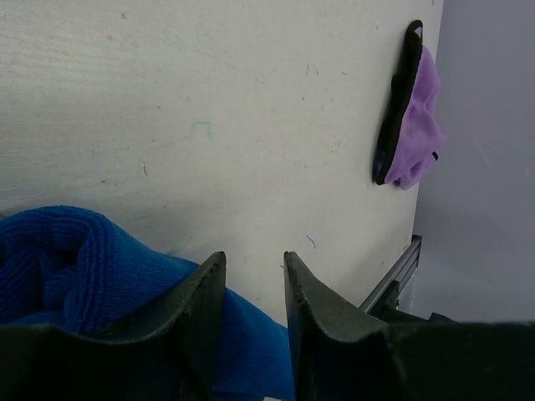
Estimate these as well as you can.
Q: Hooking the purple towel at pixel 411,137 and towing it leftward across the picture would take it which way, away from the centre or toward the centre?
A: toward the centre
Q: If the image is split into two equal columns numbered 0 and 1 from the right, which holds the purple towel at pixel 411,137, column 1 or column 0?
A: column 0
